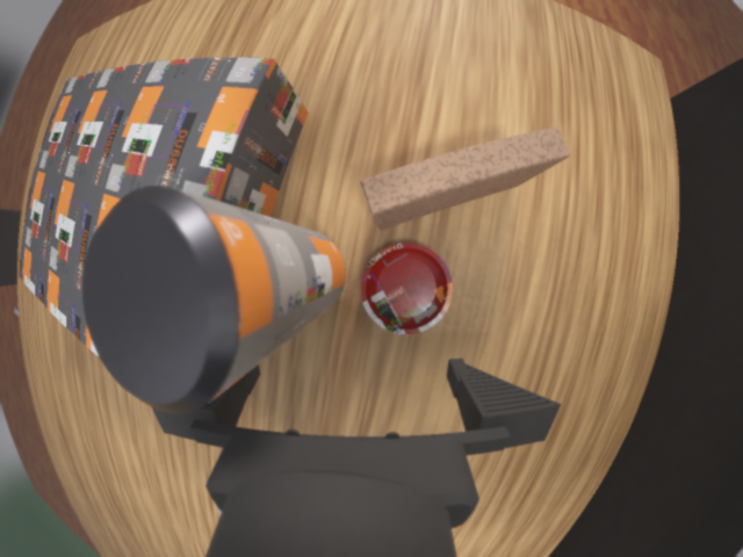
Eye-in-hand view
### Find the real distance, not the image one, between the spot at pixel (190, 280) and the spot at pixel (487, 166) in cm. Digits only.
11

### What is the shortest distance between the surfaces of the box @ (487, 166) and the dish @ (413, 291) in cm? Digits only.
1

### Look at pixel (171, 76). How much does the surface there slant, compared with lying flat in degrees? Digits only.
0

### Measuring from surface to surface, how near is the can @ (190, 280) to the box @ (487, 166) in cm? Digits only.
3

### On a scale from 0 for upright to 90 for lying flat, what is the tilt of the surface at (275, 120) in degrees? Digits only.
0

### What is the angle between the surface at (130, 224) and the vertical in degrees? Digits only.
90

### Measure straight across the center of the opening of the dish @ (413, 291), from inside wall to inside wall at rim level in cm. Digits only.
5

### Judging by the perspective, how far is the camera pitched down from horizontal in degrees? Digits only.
84

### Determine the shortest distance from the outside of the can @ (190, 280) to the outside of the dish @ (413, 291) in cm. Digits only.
1

